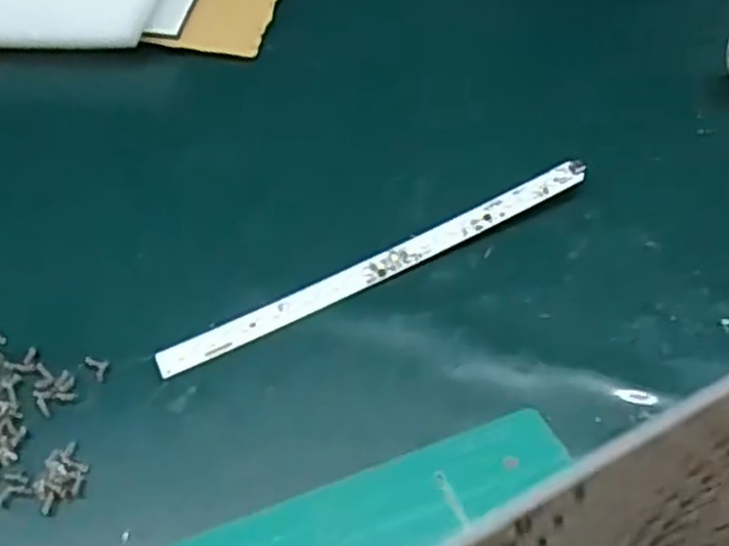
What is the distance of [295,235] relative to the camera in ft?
1.623

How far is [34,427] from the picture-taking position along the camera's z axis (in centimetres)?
43.0

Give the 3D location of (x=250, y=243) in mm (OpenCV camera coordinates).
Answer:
(-73, -19, 492)

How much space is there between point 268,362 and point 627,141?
0.279 metres

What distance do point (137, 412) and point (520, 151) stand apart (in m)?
0.298

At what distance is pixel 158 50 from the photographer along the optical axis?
598mm

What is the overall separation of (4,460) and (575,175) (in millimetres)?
372

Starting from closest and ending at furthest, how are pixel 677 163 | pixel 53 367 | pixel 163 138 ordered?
pixel 53 367 → pixel 677 163 → pixel 163 138

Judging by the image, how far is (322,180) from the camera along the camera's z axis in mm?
517

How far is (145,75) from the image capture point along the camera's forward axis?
59.2 cm

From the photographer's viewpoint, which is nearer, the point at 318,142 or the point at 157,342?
the point at 157,342

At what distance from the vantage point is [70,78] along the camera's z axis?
60.5 cm

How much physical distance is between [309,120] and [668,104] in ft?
0.811

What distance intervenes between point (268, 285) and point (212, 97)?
177mm

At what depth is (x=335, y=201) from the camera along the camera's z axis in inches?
19.98

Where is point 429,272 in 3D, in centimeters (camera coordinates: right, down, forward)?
(3.9, 0.0, 46.9)

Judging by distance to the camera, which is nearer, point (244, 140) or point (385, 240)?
point (385, 240)

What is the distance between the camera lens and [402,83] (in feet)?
1.860

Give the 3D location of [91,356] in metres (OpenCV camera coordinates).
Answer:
(-0.160, 0.049, 0.452)

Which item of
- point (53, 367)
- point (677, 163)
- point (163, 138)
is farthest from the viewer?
point (163, 138)

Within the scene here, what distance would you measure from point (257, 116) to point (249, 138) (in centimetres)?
2.3

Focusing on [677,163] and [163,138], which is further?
[163,138]

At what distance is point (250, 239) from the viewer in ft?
1.621
